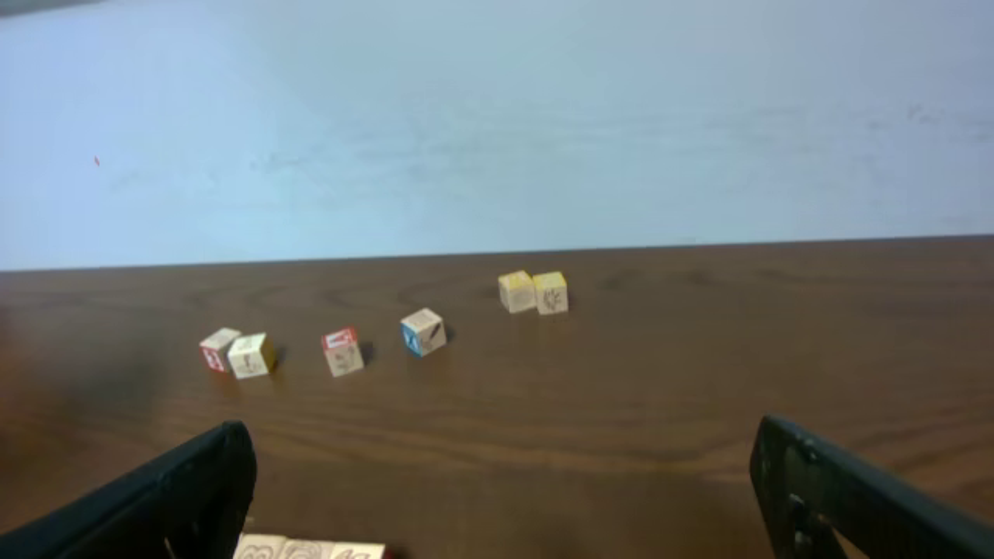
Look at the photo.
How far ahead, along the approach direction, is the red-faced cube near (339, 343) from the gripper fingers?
12.4 inches.
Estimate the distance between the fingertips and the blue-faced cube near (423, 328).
14.5 inches.
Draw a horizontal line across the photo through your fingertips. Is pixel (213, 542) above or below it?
Below.
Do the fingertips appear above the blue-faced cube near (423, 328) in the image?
No.
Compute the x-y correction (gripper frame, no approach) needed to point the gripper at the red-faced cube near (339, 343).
5.5 inches to the left, 6.8 inches down.
